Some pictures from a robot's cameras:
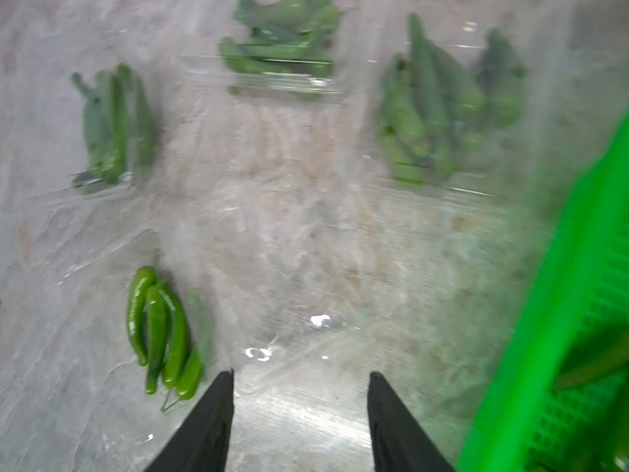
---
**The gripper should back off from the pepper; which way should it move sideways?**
right

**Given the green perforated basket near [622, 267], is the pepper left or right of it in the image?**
left

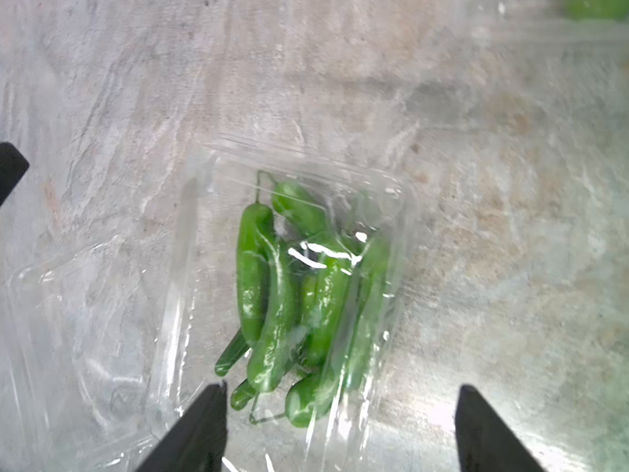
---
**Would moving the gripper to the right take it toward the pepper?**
no

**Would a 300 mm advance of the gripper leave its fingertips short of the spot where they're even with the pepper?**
no

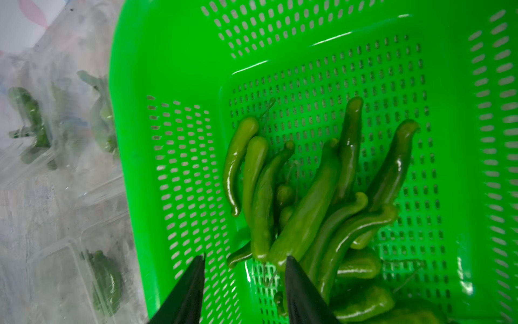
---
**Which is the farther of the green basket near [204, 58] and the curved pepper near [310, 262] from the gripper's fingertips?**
the green basket

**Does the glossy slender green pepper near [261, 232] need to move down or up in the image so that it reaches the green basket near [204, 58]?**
up

